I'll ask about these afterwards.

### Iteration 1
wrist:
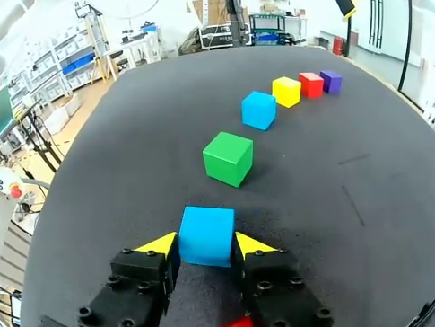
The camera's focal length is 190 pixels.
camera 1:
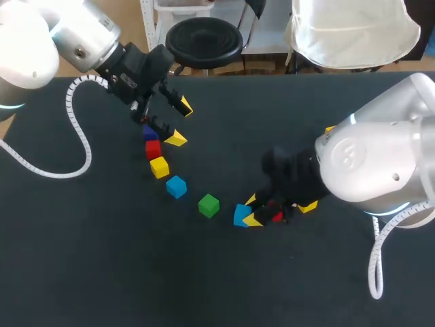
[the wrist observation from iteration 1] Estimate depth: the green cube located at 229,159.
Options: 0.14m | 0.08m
0.14m
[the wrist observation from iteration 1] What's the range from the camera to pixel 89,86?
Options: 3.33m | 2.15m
3.33m

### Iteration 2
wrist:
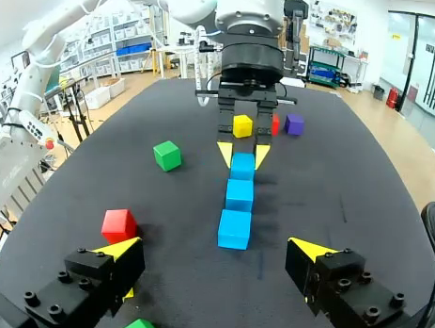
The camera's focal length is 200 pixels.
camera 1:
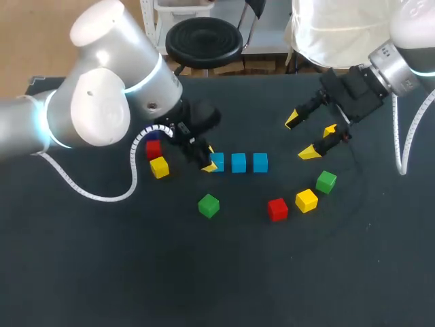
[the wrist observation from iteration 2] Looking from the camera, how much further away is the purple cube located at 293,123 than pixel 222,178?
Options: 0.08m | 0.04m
0.08m
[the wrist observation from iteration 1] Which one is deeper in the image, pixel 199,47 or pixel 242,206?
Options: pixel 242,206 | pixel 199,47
pixel 199,47
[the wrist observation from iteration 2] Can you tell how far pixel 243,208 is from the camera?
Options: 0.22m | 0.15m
0.22m
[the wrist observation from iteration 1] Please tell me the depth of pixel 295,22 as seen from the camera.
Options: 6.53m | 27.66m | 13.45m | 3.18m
3.18m
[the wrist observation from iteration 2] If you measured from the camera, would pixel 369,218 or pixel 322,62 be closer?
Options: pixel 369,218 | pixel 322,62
pixel 369,218
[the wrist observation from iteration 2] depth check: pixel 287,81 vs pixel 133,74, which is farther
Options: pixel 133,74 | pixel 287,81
pixel 133,74
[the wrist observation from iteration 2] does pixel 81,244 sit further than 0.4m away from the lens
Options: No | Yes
No
